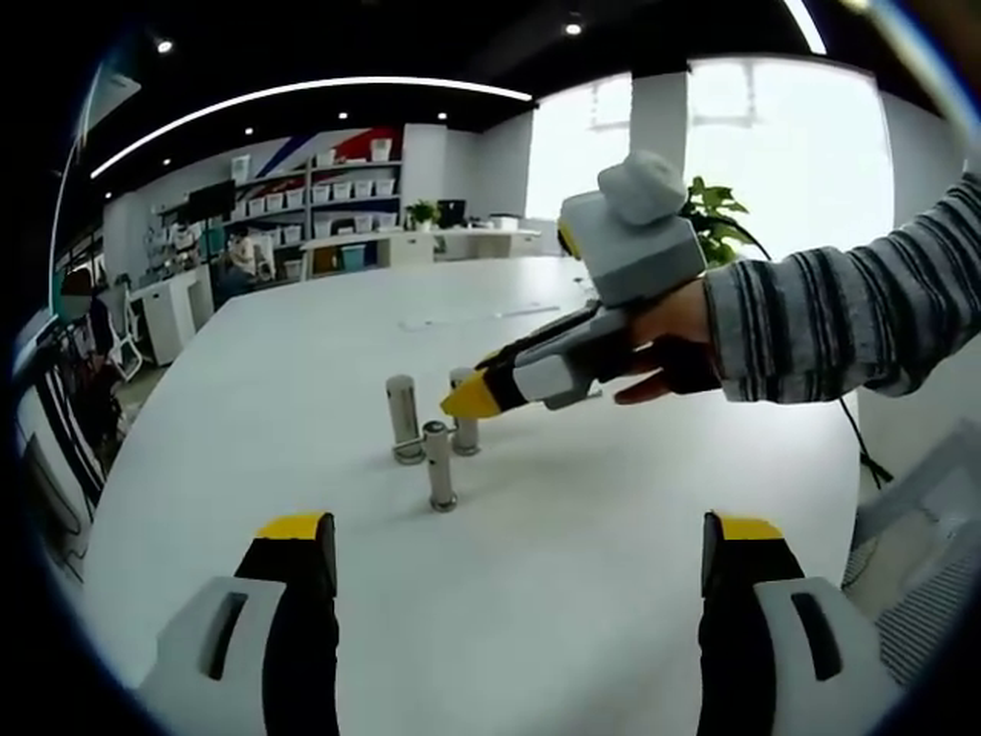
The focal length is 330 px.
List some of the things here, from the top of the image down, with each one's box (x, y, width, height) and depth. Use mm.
1. white storage bin: [371, 138, 21, 25], 3773 mm
2. white storage bin: [354, 179, 18, 20], 3891 mm
3. white storage bin: [374, 179, 21, 17], 4063 mm
4. white storage bin: [333, 181, 20, 20], 3726 mm
5. white storage bin: [311, 184, 20, 20], 3608 mm
6. white storage bin: [265, 193, 20, 19], 3354 mm
7. green potted plant: [408, 199, 30, 33], 2894 mm
8. white storage bin: [376, 213, 21, 17], 4271 mm
9. white storage bin: [282, 225, 20, 20], 3677 mm
10. silver metal cylinder: [449, 368, 31, 89], 238 mm
11. silver metal cylinder: [386, 376, 39, 89], 224 mm
12. silver metal cylinder: [423, 420, 34, 92], 167 mm

